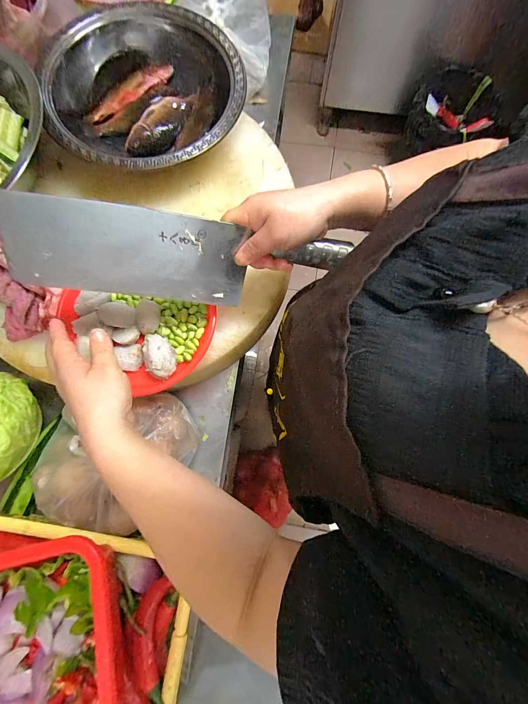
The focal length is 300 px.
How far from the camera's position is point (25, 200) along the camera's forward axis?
23.0 cm

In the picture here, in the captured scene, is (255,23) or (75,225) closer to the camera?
(75,225)

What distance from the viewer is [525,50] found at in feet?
3.449

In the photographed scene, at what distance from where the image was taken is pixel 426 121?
3.587 feet

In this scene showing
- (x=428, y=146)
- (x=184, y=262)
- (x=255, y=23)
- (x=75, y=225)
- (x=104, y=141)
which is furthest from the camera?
(x=428, y=146)

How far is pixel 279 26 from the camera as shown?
0.599 metres

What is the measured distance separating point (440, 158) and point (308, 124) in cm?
154.2

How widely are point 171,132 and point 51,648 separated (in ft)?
2.084

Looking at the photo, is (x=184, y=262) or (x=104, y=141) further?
(x=104, y=141)

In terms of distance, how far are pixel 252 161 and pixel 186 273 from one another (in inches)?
9.59

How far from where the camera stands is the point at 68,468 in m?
0.364

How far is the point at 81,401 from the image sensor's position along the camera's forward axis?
25.8 centimetres

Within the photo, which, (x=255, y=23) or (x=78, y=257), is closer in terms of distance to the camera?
(x=78, y=257)

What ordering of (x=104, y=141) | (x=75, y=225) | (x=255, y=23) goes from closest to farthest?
(x=75, y=225) → (x=104, y=141) → (x=255, y=23)

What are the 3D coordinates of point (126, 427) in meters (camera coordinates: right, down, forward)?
(-0.124, 0.067, 0.271)

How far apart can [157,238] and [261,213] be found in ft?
0.326

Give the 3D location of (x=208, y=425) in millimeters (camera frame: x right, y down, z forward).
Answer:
(-87, 113, 466)

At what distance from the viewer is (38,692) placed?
0.299 m

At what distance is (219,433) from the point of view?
1.525ft

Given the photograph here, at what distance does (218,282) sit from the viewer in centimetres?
32.0

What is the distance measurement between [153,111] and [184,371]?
14.65 inches

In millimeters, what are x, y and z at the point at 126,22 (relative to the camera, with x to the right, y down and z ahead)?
(-189, -451, 394)

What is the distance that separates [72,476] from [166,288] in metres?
0.254
